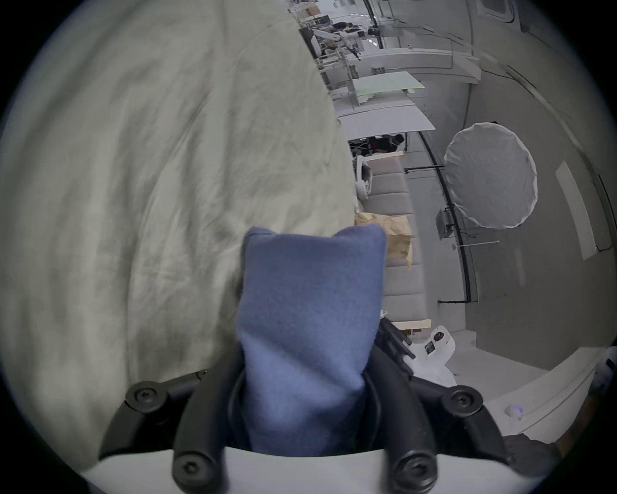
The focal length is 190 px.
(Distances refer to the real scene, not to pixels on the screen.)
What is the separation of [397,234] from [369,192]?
0.442 meters

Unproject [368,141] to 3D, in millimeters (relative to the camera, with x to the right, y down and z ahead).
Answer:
(1283, -2226, 3420)

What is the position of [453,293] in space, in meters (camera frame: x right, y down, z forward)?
(5.259, 1.671, 5.282)

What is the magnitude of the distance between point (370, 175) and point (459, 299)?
6841mm

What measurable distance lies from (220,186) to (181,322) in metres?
0.096

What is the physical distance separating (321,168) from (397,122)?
9.860 feet

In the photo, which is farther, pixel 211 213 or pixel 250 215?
pixel 250 215

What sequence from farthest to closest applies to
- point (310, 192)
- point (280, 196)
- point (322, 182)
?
point (322, 182) > point (310, 192) > point (280, 196)

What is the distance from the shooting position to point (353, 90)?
280.1cm

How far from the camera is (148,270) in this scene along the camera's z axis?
72mm

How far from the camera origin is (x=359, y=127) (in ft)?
8.494

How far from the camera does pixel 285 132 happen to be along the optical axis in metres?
0.230

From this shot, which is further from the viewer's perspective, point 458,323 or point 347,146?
point 458,323

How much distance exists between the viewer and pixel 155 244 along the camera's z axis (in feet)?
0.252

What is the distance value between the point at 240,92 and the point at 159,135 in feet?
0.373

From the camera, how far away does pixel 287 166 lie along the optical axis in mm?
230

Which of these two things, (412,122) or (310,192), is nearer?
(310,192)

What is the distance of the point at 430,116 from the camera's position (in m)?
5.032

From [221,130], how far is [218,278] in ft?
0.374

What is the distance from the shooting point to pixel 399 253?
79.2cm

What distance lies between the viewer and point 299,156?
275 mm

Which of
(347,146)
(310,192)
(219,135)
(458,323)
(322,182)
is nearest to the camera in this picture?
(219,135)

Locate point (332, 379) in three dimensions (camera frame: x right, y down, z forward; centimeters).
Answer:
(1.0, 5.6, 6.5)
